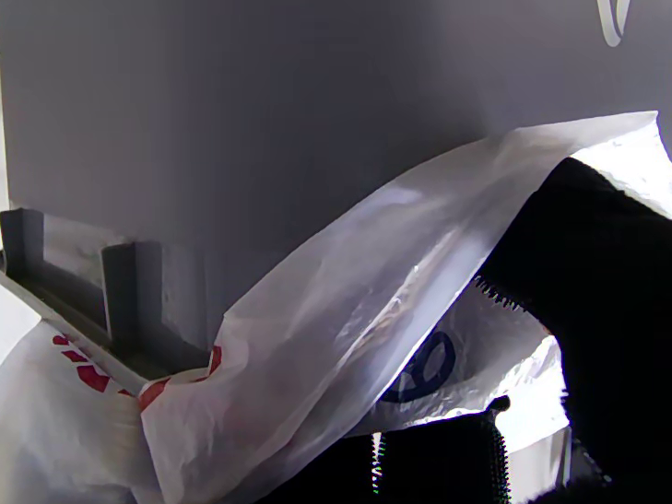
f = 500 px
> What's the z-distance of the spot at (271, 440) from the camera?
Roughly 2.6 inches
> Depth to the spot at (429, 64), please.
Roughly 3.7 inches
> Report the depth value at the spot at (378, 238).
Roughly 2.8 inches
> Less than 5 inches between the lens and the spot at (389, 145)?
Yes
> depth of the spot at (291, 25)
Roughly 3.2 inches
